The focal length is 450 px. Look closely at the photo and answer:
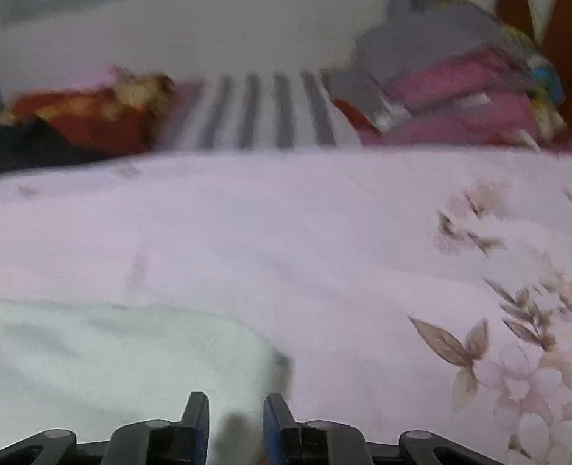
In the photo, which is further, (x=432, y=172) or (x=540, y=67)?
(x=540, y=67)

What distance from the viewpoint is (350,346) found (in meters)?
0.236

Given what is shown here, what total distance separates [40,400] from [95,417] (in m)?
0.047

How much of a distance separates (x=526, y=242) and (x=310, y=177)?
18.6cm

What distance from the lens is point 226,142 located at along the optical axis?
115.2cm

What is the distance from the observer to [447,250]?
303mm

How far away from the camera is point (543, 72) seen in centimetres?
107.3

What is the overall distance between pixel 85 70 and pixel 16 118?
0.580 m

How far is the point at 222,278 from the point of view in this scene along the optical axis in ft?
0.918

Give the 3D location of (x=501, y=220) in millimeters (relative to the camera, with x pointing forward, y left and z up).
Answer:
(331, -171, 14)

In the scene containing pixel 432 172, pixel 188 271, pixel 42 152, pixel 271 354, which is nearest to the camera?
pixel 271 354

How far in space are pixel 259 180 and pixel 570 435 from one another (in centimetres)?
30.3

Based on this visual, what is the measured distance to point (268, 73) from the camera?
1.693 metres

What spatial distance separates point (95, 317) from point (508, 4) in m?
1.745

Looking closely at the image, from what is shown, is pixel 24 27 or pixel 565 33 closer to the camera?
pixel 565 33

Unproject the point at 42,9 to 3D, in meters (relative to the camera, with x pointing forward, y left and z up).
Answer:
(1.527, 0.966, 0.982)

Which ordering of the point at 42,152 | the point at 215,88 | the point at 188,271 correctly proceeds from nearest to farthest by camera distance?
the point at 188,271, the point at 42,152, the point at 215,88

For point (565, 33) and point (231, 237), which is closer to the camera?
point (231, 237)

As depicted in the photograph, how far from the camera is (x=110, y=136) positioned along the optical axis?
1051mm

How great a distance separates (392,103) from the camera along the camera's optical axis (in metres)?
1.188

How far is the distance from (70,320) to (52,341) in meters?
0.019

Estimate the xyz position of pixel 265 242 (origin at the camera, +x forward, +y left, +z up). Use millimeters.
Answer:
(311, 14, -7)

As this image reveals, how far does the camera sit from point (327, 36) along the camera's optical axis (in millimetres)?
1665
